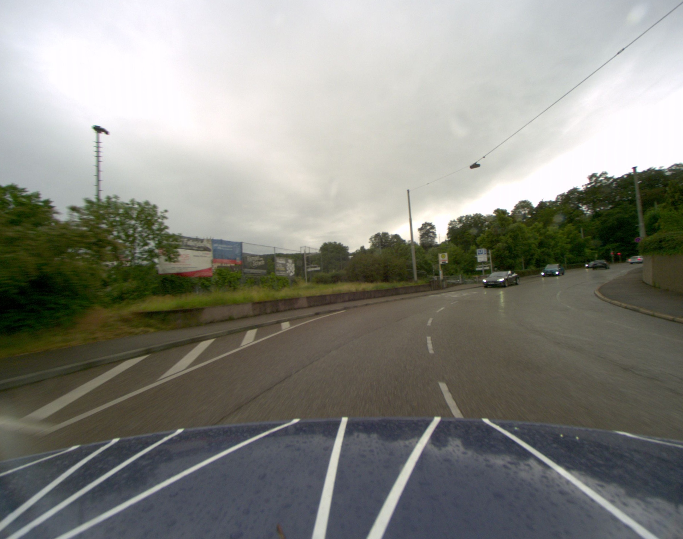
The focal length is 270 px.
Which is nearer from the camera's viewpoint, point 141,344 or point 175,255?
point 141,344

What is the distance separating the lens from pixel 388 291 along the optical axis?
19378 mm

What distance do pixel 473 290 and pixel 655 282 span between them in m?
10.5

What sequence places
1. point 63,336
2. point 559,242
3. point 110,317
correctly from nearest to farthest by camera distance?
1. point 63,336
2. point 110,317
3. point 559,242

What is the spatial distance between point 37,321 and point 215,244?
650 inches

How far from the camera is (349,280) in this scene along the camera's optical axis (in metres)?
25.5

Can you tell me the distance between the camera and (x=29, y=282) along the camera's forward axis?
223 inches

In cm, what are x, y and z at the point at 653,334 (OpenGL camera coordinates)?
(831, -173, -708)

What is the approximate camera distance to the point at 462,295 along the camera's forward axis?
63.8 feet

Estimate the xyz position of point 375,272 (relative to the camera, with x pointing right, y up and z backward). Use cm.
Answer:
(289, -31, -2314)

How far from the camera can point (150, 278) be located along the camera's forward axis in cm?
1779

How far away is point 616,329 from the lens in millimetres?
7726

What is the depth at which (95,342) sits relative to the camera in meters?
6.75

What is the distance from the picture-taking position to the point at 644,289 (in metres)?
14.3

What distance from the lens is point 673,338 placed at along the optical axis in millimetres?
6649

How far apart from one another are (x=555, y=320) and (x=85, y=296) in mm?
14301

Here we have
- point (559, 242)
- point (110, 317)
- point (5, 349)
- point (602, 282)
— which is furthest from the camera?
point (559, 242)

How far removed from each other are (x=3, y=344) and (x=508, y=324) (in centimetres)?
1292

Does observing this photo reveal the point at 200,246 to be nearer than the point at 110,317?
No

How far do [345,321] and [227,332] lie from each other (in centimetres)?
405

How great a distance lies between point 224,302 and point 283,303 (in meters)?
2.67

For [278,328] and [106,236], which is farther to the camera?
[278,328]

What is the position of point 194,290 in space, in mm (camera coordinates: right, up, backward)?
(-10772, -1558, -20306)
